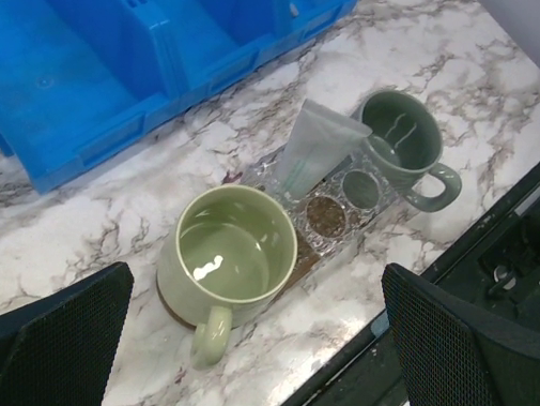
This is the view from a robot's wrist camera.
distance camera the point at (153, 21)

36.1 cm

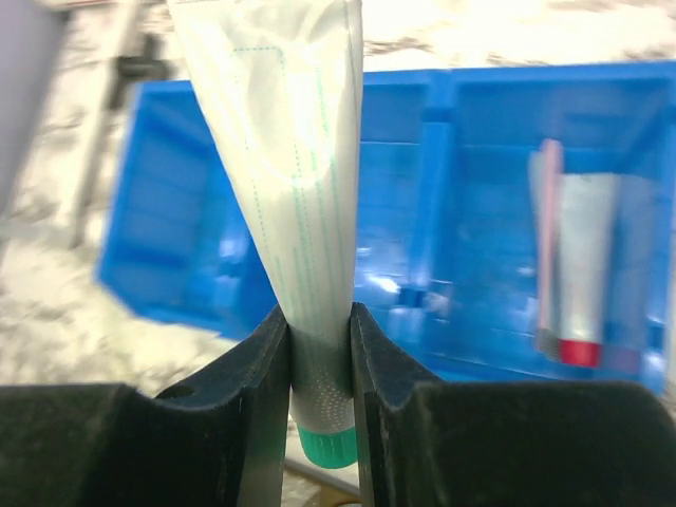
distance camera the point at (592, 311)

32.1 cm

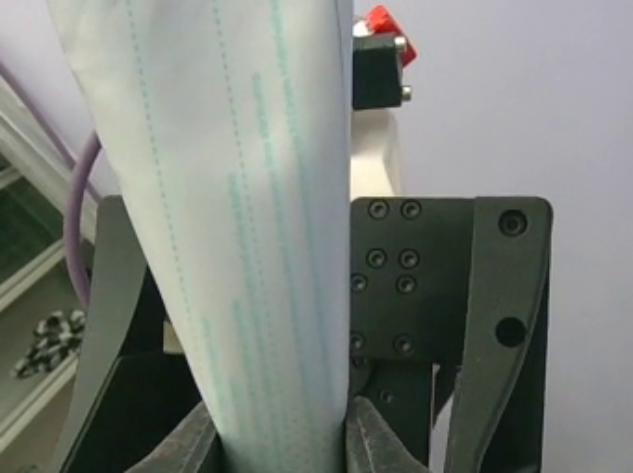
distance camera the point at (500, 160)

59.5 cm

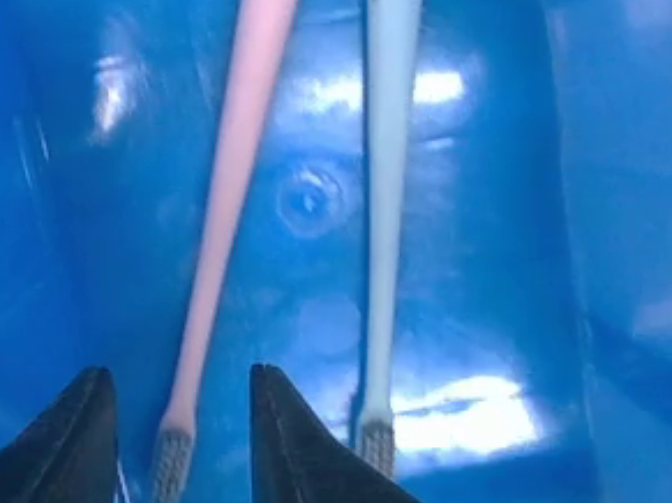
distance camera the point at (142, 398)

23.0 cm

